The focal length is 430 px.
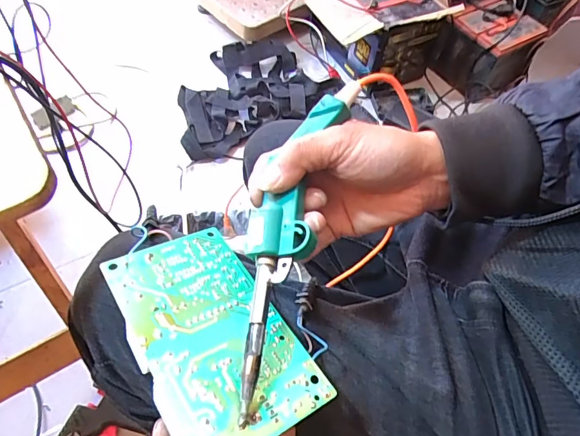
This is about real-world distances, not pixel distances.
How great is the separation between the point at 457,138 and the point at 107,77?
983mm

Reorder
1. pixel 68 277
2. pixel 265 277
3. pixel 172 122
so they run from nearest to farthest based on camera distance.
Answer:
pixel 265 277, pixel 68 277, pixel 172 122

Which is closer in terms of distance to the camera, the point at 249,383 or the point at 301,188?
the point at 249,383

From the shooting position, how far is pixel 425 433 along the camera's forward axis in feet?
0.96

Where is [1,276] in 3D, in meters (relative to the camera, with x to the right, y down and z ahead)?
(-0.541, 0.109, 0.805)

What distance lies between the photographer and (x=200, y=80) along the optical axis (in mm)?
1125

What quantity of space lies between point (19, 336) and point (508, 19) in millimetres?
1292

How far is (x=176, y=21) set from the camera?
1.21m

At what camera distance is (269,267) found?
0.913ft

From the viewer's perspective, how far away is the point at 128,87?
1081 mm

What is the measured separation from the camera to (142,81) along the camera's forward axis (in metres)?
1.12

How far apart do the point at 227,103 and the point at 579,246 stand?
868 millimetres

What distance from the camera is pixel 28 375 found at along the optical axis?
0.65 metres

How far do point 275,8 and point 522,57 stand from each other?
0.65m

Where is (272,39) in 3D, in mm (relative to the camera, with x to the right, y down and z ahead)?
(-46, -477, 1148)

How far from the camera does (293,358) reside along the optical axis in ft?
0.91

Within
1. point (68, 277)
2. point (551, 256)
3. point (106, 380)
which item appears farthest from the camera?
point (68, 277)

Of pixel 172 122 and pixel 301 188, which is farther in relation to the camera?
pixel 172 122

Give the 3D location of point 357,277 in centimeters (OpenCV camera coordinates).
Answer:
(7.9, 6.9, 49.8)

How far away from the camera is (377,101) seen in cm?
111.3

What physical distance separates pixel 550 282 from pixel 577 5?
3.236 feet

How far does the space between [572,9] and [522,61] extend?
146 mm

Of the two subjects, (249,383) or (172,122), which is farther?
(172,122)
